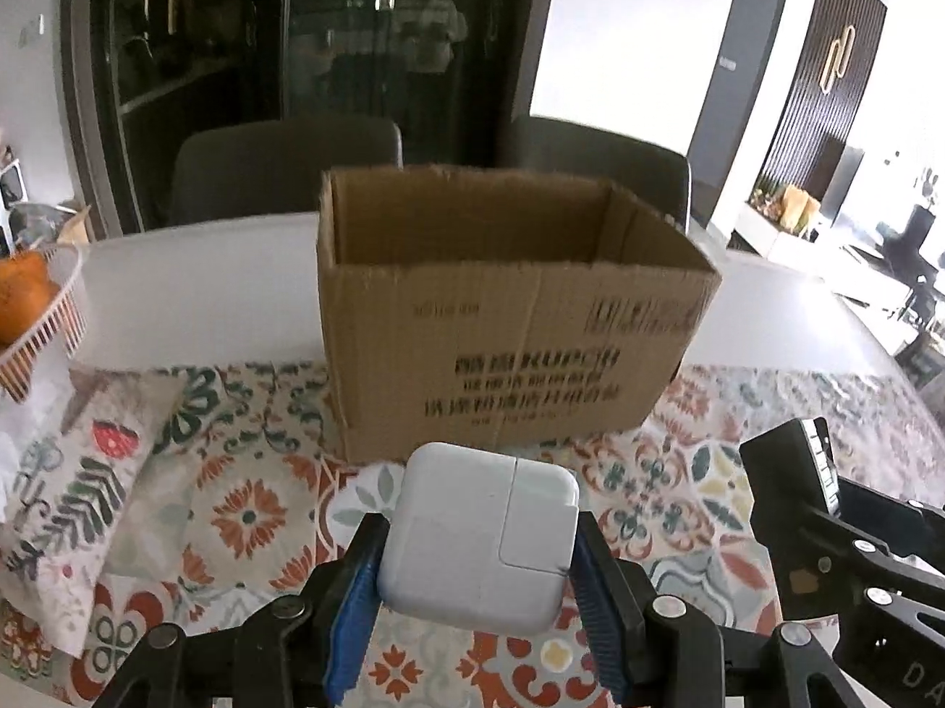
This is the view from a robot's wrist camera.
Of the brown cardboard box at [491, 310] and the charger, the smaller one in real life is the charger.
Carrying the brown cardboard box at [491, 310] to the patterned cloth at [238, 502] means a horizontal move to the left in the frame.
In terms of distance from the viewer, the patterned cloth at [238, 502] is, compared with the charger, farther.
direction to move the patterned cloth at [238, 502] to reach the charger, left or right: right
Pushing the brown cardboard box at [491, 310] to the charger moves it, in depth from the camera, closer
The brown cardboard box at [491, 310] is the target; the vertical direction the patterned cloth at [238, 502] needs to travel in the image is up.
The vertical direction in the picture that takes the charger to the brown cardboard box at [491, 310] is up.
